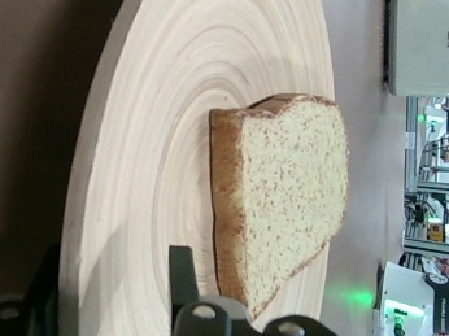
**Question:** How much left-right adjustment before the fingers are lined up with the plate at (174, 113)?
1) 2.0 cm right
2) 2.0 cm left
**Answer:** 1

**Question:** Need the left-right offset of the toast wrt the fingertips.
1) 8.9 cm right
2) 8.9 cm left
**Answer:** 1

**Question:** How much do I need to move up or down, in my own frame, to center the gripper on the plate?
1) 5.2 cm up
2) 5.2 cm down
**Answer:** 1

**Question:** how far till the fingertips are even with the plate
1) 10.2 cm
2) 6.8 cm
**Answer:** 2

